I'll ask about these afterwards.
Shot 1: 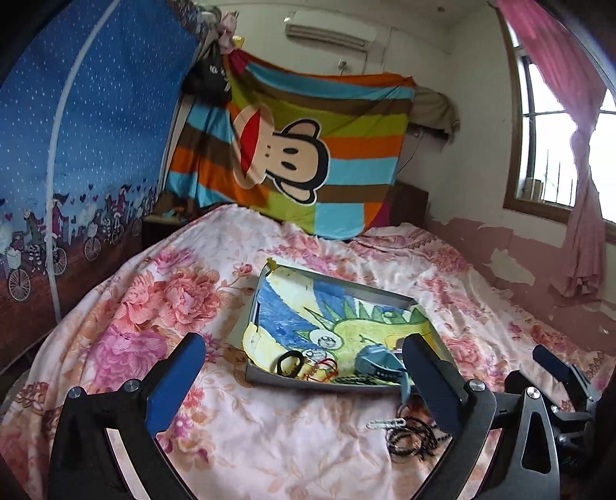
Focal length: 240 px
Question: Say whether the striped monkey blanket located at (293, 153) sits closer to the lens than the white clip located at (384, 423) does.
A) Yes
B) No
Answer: B

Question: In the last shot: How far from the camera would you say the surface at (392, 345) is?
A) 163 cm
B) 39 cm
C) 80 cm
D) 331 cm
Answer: B

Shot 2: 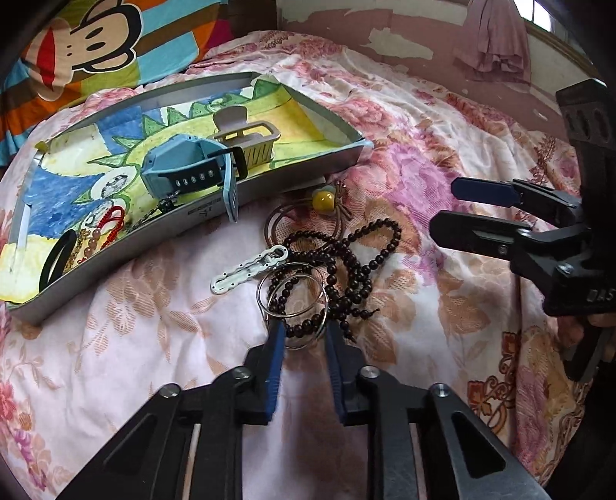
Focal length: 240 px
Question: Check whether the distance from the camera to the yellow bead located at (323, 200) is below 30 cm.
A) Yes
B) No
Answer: A

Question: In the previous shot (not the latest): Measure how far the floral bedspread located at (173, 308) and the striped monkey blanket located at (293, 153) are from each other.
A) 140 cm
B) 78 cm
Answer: A

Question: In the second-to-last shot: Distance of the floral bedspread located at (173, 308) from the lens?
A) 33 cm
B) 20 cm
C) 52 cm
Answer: A

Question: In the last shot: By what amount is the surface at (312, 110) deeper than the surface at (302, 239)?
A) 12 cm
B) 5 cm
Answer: B

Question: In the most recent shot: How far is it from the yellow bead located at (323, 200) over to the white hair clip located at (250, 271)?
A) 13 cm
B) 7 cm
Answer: B

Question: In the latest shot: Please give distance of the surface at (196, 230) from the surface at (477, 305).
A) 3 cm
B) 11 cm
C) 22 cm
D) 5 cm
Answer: C

